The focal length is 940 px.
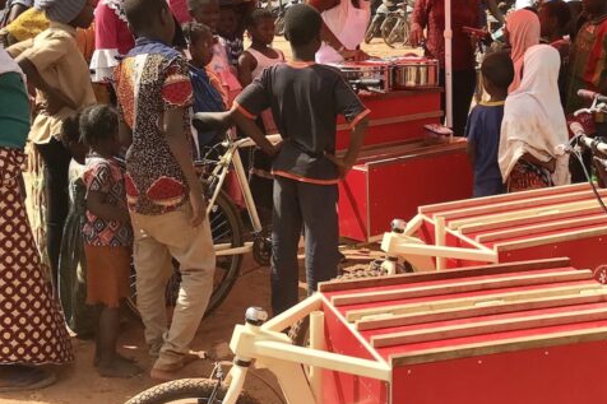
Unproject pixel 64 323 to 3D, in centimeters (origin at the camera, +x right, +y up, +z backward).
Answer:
(-122, -62, -513)

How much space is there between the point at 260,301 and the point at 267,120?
1.47 m

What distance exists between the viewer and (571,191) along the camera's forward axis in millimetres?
4537

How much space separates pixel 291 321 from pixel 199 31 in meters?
3.18

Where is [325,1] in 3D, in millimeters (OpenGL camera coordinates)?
(173, 1579, -7371)

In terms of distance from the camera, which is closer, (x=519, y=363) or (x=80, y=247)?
(x=519, y=363)

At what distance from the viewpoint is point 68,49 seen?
5.16 meters

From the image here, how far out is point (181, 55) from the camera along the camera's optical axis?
442cm

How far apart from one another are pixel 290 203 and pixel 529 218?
1.20 m

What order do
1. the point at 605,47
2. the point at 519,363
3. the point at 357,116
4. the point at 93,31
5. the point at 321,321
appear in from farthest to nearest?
the point at 93,31, the point at 605,47, the point at 357,116, the point at 321,321, the point at 519,363

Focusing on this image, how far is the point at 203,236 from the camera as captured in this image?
15.7ft

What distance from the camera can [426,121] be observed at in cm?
692

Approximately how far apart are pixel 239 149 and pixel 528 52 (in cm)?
201

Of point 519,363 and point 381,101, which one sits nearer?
point 519,363

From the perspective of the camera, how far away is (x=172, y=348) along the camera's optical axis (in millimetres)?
4896

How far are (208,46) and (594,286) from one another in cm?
341

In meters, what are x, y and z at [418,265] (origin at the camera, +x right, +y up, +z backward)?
(0.52, -0.29, -4.26)

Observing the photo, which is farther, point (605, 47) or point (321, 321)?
point (605, 47)

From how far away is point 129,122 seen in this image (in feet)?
15.0

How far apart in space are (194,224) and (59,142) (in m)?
1.16

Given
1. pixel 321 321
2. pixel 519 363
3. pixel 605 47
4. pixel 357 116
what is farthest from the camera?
pixel 605 47

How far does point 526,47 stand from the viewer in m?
5.73

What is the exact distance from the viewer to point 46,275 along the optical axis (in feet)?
18.1
